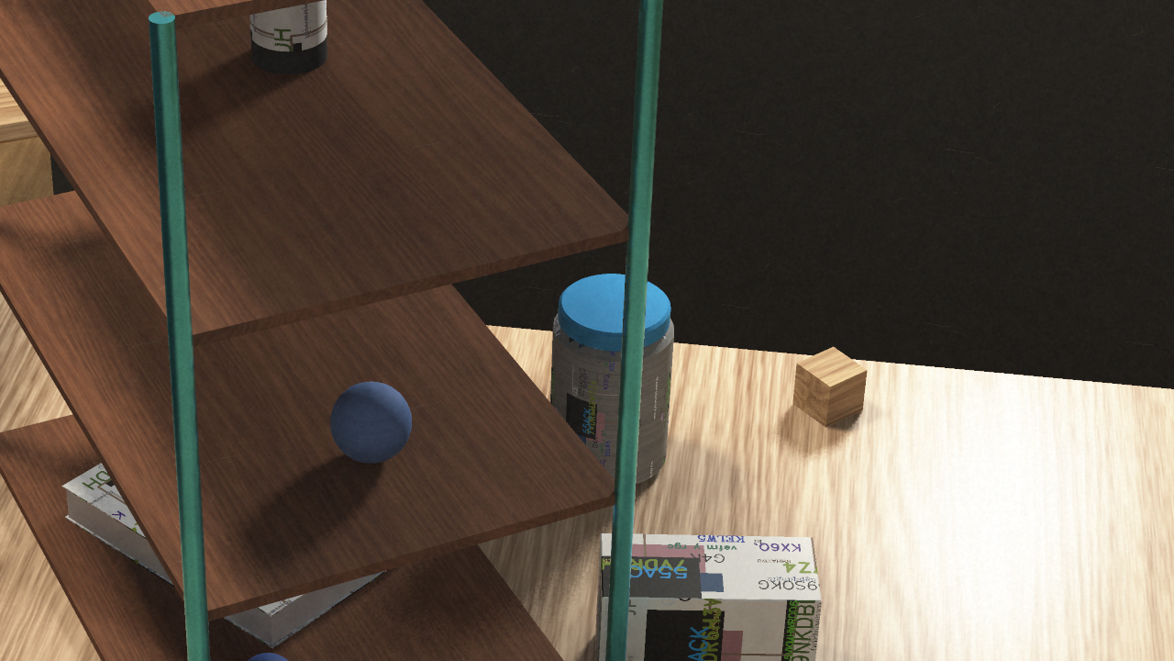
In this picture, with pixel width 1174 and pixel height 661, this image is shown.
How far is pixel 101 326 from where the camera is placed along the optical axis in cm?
168.2

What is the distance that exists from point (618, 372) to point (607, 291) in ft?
0.20

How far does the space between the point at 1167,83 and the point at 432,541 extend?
967mm

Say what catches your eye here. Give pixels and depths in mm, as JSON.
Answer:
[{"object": "ball", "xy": [371, 422], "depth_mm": 1546}, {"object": "cube", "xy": [829, 386], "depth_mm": 1918}]

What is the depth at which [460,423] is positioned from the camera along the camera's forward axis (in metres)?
1.61

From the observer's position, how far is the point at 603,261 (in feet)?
7.87

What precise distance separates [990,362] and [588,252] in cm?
36.7

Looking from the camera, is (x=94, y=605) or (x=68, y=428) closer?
(x=94, y=605)

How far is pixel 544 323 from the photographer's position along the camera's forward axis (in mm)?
2442

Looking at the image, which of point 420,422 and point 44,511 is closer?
point 420,422

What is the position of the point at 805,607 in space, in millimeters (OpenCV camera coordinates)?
(132, 167, 1653)

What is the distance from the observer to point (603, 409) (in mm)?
1825

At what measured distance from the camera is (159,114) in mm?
1283

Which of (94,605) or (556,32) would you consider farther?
(556,32)

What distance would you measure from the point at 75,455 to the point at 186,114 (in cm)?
40.3

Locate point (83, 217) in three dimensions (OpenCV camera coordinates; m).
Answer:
(-0.328, -0.074, 1.785)

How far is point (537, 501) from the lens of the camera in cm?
155.3

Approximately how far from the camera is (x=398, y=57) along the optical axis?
63.30 inches
